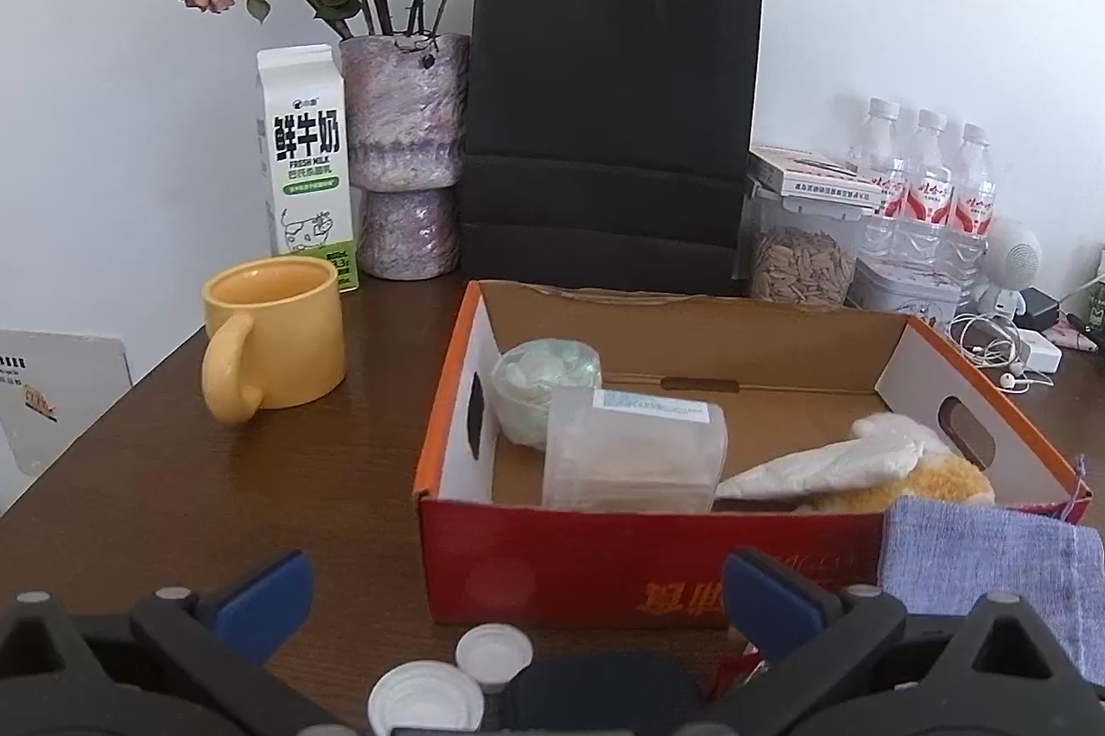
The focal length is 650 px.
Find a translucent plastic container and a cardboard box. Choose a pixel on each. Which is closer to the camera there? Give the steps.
Translucent plastic container: at (619, 451), depth ≈ 29.8 cm
Cardboard box: at (788, 373), depth ≈ 44.9 cm
Depths: 29.8 < 44.9
Closer to the camera: translucent plastic container
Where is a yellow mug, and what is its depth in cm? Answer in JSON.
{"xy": [274, 326], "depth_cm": 38.2}
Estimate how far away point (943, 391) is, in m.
0.372
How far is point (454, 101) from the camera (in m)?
0.550
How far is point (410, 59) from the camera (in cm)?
51.0
